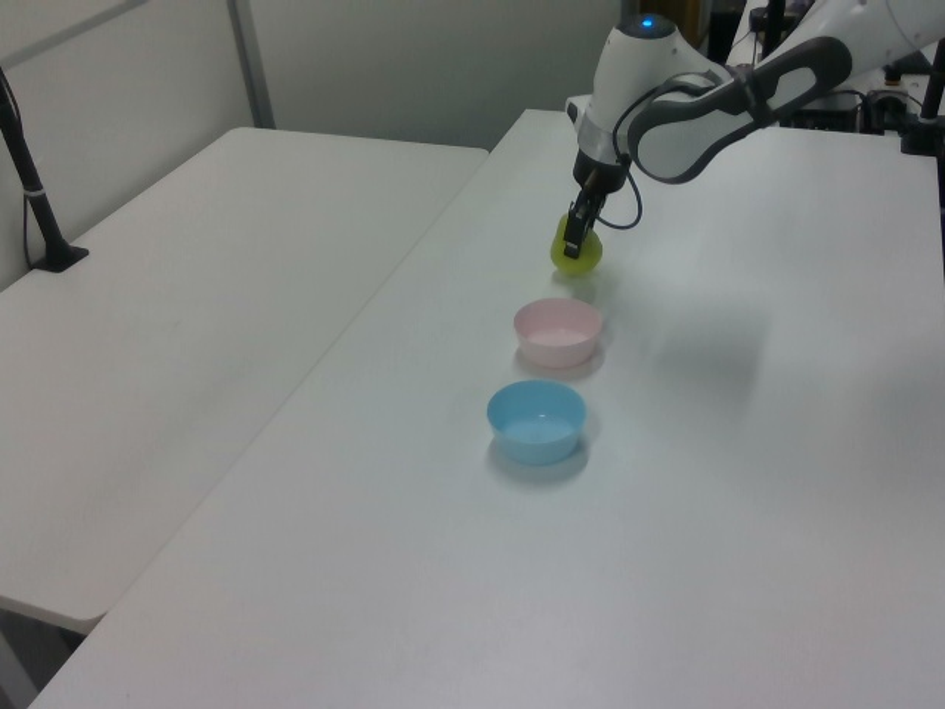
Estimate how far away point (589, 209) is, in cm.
123.9
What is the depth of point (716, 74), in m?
1.082
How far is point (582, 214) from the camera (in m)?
1.227
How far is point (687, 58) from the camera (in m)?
1.071
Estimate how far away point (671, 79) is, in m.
1.090
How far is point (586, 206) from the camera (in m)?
1.236
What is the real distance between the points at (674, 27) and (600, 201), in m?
0.260
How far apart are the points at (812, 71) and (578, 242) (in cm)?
41.2
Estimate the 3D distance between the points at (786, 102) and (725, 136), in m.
0.072
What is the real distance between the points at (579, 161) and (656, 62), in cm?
18.4
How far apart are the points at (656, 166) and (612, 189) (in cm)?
17.9
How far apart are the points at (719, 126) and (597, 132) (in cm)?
19.6
